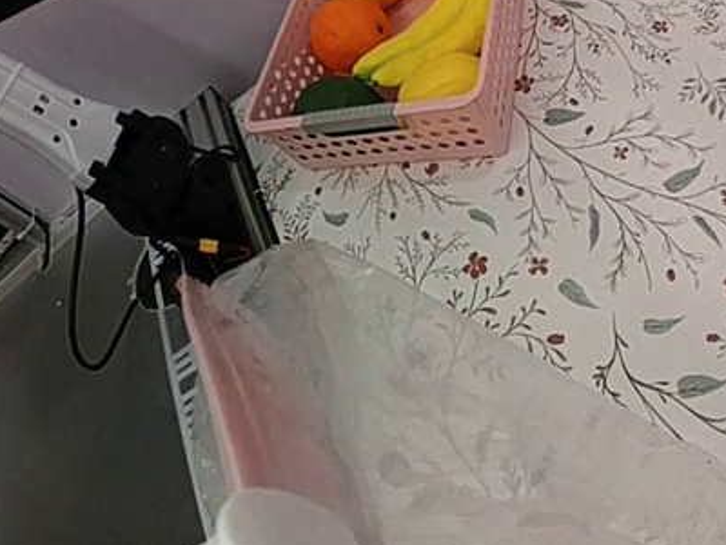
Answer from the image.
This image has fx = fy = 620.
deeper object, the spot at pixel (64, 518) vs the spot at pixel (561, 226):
the spot at pixel (64, 518)
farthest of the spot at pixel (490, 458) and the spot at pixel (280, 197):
the spot at pixel (280, 197)
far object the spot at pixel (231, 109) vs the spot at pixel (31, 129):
the spot at pixel (231, 109)
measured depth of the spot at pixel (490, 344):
16 in
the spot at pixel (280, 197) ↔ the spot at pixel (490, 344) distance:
10 in
